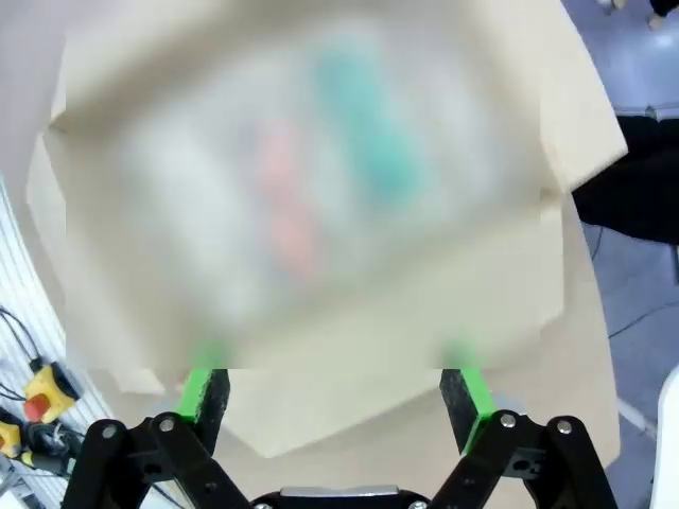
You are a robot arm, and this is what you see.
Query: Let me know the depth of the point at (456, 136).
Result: From the viewpoint of this photo, the point at (456, 136) is 347 millimetres away.
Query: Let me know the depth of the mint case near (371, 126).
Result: From the viewpoint of this photo, the mint case near (371, 126) is 342 millimetres away.
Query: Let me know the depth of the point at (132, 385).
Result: From the viewpoint of this photo, the point at (132, 385) is 332 millimetres away.
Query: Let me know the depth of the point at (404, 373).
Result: From the viewpoint of this photo, the point at (404, 373) is 325 millimetres away.
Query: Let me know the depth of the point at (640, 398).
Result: From the viewpoint of this photo, the point at (640, 398) is 1365 millimetres away.
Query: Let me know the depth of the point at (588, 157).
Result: From the viewpoint of this photo, the point at (588, 157) is 284 millimetres away.
